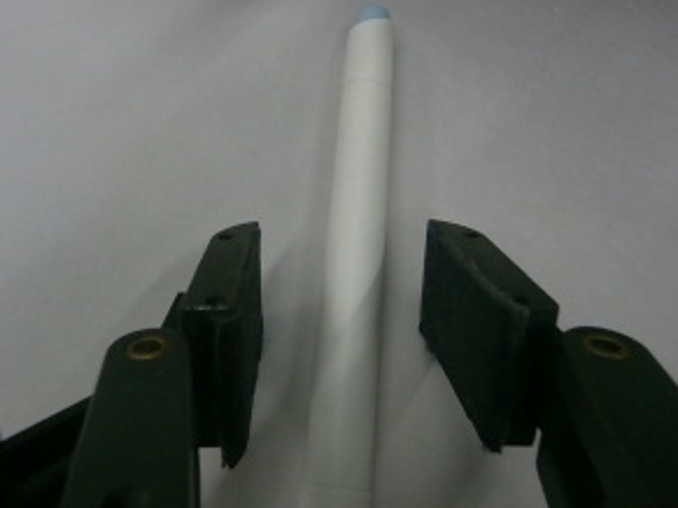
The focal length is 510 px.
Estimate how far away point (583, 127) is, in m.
0.138
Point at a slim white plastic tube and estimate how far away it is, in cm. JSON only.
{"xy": [345, 385], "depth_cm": 10.5}
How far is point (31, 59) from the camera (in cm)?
15.3
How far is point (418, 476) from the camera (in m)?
0.100
